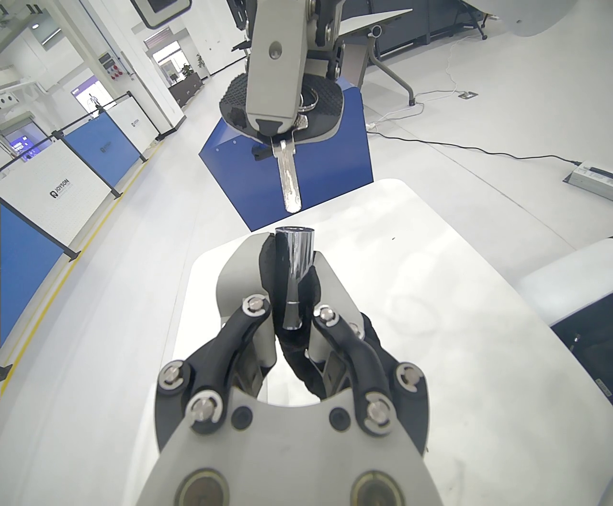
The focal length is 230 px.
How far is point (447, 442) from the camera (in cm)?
23.8
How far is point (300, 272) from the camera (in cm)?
10.7
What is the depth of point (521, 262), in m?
0.911
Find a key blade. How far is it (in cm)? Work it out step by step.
Location: (284, 152)
Endpoints: (282, 140), (291, 212)
Size in pixels = sqrt((291 - 282)^2 + (212 - 140)^2) = 73 px
Physical size: about 3.3 cm
Distance = focal length * physical size / size in pixels = 230 * 3.3 / 73 = 10.4 cm
